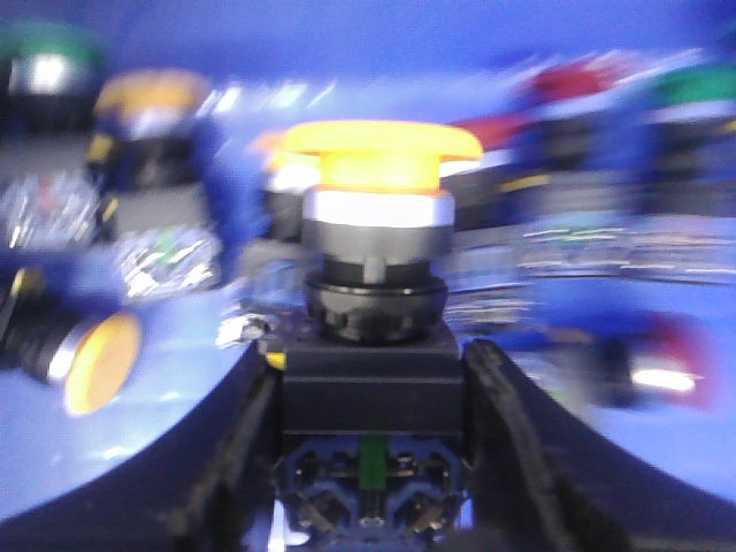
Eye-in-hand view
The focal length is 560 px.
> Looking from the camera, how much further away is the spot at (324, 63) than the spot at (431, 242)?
The gap is 5.3 in.
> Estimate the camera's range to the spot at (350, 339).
Close to 4.2 in.
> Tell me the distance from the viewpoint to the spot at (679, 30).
Somewhere near 9.3 in.
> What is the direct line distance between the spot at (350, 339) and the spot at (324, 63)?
They're about 6.5 in apart.
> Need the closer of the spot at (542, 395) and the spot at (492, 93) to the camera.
The nearer one is the spot at (542, 395).
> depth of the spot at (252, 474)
That's 3.5 in.
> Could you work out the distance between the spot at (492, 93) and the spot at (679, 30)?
3.2 in
